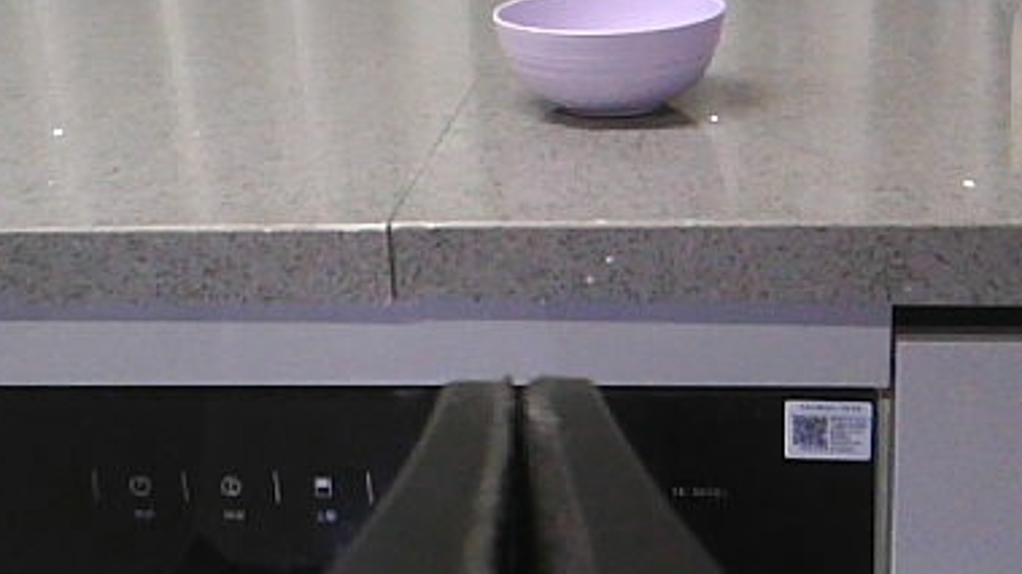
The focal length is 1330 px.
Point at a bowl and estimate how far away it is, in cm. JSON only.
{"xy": [605, 49], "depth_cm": 70.8}
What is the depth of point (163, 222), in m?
0.629
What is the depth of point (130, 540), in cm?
68.7
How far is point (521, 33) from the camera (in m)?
0.731
